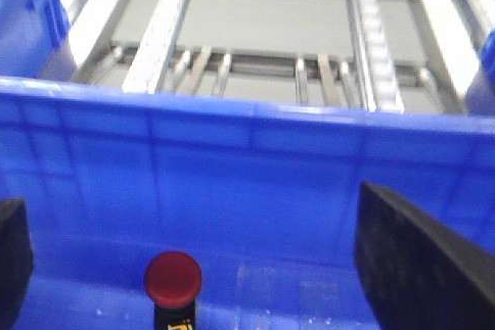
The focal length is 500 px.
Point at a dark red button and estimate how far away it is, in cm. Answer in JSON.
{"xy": [172, 276], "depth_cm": 33.5}
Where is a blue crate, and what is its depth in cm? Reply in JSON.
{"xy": [244, 185], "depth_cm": 36.6}
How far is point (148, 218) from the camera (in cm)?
41.2
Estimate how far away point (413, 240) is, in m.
0.090
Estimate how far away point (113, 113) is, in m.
0.344
